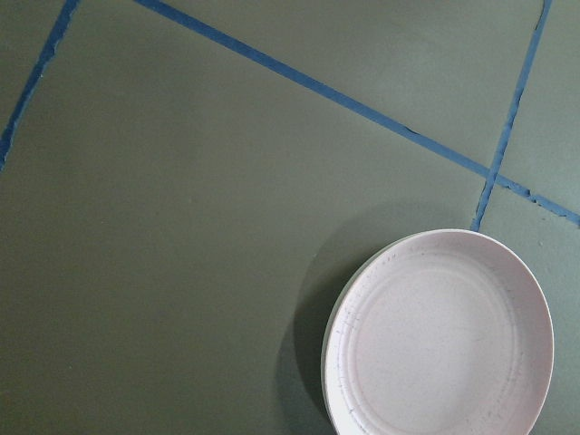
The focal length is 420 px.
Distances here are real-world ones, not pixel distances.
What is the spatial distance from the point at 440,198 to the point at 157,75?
281mm

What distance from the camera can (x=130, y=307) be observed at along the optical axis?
33.7cm

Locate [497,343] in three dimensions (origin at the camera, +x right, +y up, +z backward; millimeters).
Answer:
(199, -119, -405)

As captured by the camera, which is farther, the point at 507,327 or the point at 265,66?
the point at 507,327

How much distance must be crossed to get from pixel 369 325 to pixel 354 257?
61mm

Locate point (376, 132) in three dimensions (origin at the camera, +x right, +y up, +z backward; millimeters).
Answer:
(81, 82, -395)

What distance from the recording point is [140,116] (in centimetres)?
34.0

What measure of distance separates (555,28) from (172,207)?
441mm

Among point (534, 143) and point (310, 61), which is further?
point (534, 143)

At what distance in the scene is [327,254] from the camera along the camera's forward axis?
37.8cm

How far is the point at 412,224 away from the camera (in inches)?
15.77

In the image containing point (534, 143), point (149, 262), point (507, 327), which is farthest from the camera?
point (534, 143)

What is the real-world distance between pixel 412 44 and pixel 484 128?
0.11 metres

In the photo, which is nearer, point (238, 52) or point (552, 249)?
point (238, 52)

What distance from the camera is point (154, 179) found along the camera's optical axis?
342 millimetres

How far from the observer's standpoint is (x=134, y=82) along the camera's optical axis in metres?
0.34

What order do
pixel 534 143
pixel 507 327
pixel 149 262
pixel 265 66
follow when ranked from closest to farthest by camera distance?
1. pixel 149 262
2. pixel 265 66
3. pixel 507 327
4. pixel 534 143

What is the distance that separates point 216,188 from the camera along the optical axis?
35.4 cm

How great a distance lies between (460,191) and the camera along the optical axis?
0.42m

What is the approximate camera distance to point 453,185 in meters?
0.41

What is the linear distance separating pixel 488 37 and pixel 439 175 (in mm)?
153

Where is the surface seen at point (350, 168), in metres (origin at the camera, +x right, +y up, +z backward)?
(0.055, 0.048, -0.387)

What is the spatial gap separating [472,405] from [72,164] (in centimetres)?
41.3
